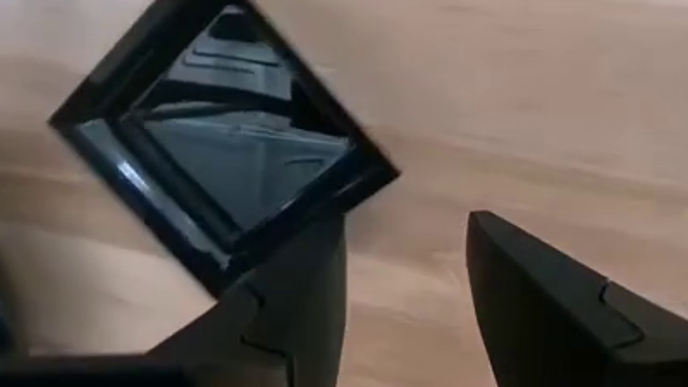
Q1. alignment move for the square mini plate @ (203, 121) (cm)? Answer in a sentence.
A1. In the plane at right angles to the fingers, the tool must move to align with the square mini plate @ (203, 121) by 5.1 centimetres left and 0.9 centimetres up.

Q2. How far in front of the end effector tip, along its axis, is the square mini plate @ (203, 121) (cm)? Answer in a sentence.
A2. Depth-wise, along the approach, the square mini plate @ (203, 121) lies in front of the fingers by 4.0 centimetres.

